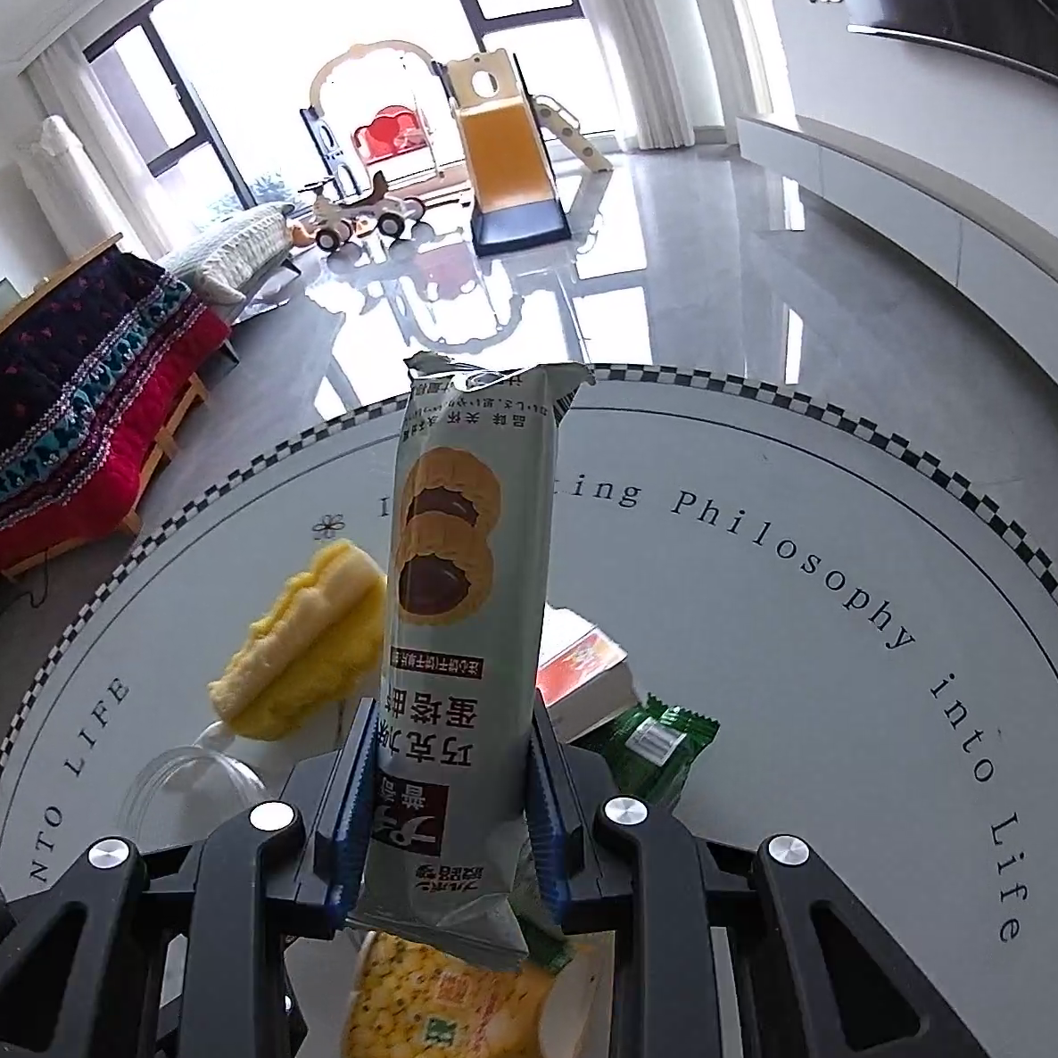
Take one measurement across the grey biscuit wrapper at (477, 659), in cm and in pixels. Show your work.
True span ≈ 2.8 cm
Endpoints: (385, 648), (536, 666)
Span in pixels = √((536 - 385)² + (666 - 648)²) = 152 px
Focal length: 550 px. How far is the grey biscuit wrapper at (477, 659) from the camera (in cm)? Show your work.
Depth = focal length · true span / span in pixels = 550 · 2.8 / 152 = 10.1 cm
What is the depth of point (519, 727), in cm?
9.5
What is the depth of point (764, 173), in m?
1.785
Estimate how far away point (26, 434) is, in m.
0.939
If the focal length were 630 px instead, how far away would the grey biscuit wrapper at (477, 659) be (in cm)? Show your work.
Depth = focal length · true span / span in pixels = 630 · 2.8 / 152 = 11.6 cm
